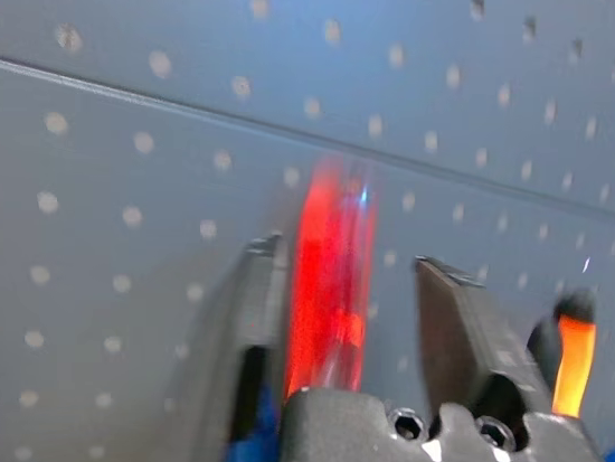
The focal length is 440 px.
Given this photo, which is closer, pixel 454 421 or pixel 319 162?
pixel 454 421

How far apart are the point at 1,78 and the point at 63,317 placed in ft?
0.26

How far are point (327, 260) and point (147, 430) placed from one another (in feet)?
0.33

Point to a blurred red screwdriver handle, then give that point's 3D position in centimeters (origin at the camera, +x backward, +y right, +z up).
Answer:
(328, 293), at (-16.9, 0.8, -2.4)

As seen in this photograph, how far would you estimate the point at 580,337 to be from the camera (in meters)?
0.21

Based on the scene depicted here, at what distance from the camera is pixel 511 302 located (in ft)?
0.65

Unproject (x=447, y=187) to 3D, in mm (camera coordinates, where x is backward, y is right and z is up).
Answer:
(-172, 55, 17)

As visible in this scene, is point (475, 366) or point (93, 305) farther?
point (93, 305)

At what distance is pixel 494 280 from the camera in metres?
0.19

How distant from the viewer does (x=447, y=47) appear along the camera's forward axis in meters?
0.16

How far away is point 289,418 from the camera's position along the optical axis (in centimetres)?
6.3

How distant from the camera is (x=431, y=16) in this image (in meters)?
0.15

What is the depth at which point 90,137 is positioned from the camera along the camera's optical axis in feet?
0.46

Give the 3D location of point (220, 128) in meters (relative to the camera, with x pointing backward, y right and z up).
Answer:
(-0.147, -0.029, 0.034)

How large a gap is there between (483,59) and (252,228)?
105 mm

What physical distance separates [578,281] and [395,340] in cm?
9.5

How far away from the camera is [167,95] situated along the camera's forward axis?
14.0 centimetres
